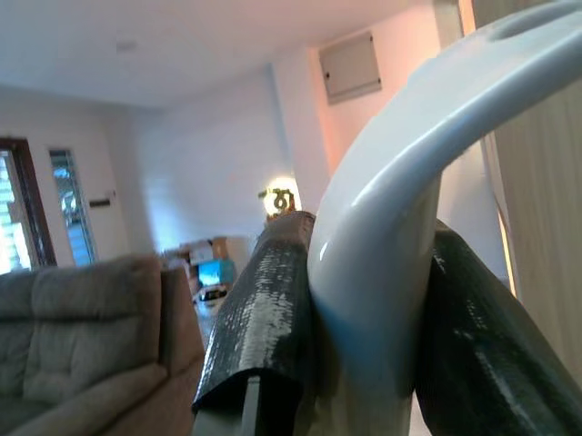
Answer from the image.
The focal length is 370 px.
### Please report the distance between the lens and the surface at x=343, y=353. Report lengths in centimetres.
Estimated at 6.3 cm.

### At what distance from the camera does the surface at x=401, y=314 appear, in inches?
Looks like 2.4 in.

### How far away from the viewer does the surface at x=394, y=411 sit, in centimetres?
It's 6.9 cm away.

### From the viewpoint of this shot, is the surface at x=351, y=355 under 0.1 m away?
yes

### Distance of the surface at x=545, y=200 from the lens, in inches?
It's 31.9 in away.

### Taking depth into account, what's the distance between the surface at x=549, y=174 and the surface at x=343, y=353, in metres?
Close to 0.926 m.

